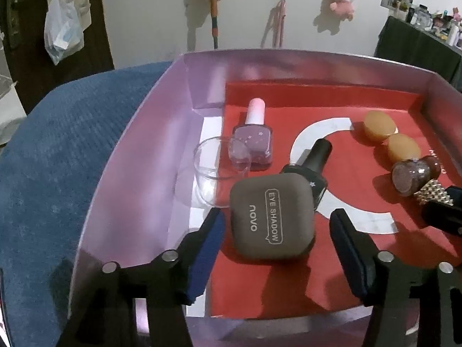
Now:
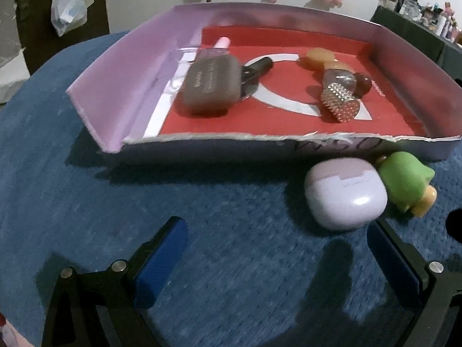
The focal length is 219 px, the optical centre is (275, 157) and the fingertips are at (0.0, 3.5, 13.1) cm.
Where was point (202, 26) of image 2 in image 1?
[223, 79]
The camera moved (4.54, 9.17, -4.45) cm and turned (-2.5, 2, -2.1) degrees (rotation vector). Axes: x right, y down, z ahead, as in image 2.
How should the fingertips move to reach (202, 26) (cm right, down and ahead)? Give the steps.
Same point in image 1: (223, 79)
Lens distortion: too large to triangulate
Estimated depth: about 25.3 cm
Right of the camera: about -10.2 cm
Down from the camera: about -18.1 cm
From the fingertips = (right, down, depth) - fingertips = (-10.2, -18.1, 25.3) - (0.0, 3.5, 13.1) = (-10.2, -21.6, 12.2) cm
Between the fingers? no
